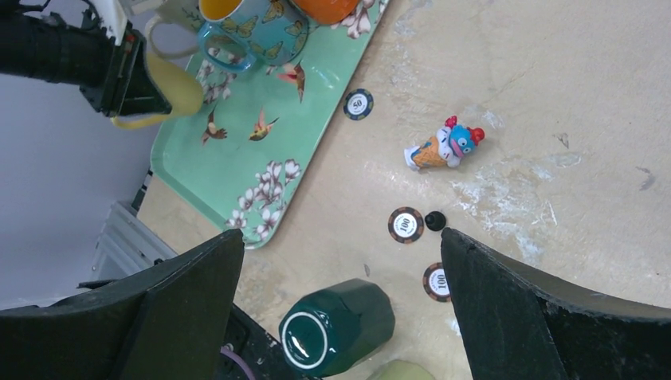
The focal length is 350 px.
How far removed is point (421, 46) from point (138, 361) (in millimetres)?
408

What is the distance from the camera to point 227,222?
0.502m

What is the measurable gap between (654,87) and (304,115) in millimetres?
359

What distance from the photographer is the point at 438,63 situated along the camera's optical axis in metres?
0.386

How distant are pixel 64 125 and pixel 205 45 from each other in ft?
0.949

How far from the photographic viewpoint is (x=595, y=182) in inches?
11.79

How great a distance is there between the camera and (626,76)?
29.9cm

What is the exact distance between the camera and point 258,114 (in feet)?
1.649

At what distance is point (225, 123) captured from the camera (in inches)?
21.02

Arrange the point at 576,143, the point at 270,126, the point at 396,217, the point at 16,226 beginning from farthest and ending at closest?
the point at 16,226 → the point at 270,126 → the point at 396,217 → the point at 576,143

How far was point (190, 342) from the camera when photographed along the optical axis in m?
0.098

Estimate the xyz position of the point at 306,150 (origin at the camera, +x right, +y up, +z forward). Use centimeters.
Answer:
(-3.8, 5.2, 45.4)

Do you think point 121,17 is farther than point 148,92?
No

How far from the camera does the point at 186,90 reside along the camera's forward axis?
0.497 m

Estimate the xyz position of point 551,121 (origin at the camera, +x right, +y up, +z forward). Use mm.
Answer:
(206, 65, 323)

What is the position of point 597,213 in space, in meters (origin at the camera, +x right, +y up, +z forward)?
(0.230, -0.021, 0.295)

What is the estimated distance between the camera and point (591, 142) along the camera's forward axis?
30.5cm

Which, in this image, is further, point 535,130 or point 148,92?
point 148,92

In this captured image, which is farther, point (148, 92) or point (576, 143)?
point (148, 92)

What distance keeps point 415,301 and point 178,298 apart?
1.023ft

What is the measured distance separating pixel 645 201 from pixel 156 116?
1.873ft

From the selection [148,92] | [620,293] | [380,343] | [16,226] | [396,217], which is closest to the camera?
[620,293]

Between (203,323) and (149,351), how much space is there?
0.027 m
